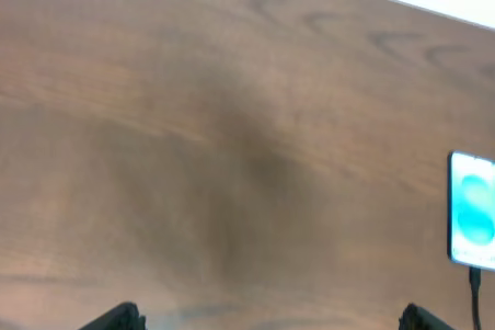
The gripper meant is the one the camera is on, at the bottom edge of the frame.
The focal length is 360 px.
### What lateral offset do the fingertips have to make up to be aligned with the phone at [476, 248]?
26.1 cm to the right.

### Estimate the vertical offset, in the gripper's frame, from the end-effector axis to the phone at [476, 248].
18.7 cm down.

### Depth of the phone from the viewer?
45.6 cm.

